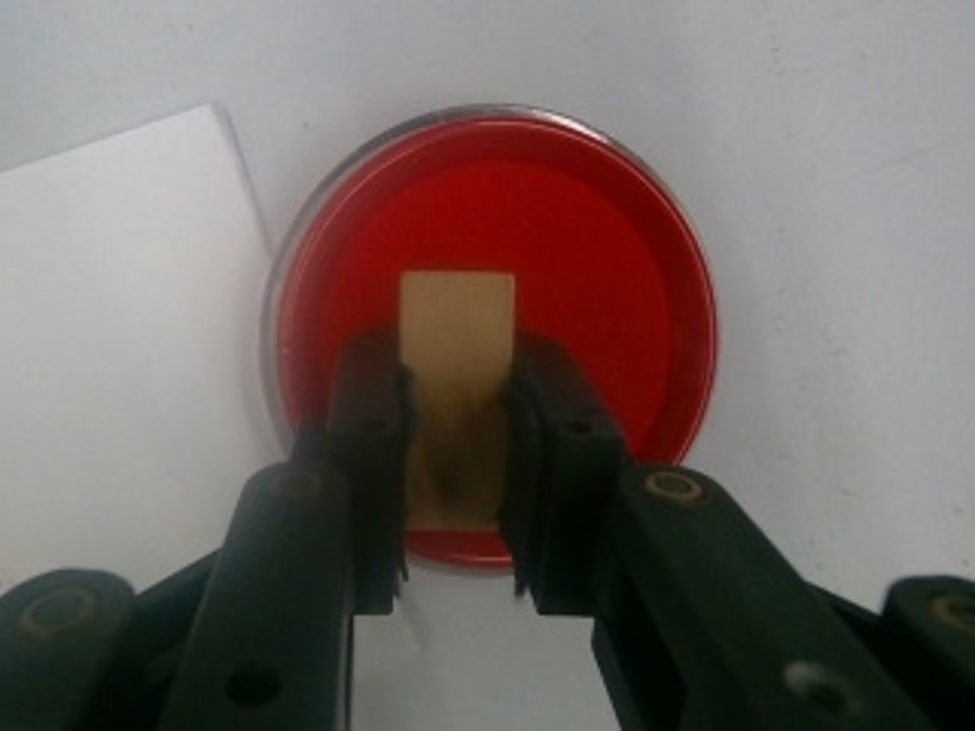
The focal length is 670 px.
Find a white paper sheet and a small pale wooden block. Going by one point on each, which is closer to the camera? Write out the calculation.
White paper sheet: pixel (10, 430), depth ~ 11.6 cm
Small pale wooden block: pixel (458, 303), depth ~ 9.0 cm
Compare the depths: 9.0 < 11.6
Closer: small pale wooden block
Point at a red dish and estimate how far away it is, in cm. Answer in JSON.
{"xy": [495, 190], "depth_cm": 11.0}
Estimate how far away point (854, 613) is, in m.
0.064
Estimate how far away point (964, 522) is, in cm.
14.1
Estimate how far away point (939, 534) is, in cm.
14.1
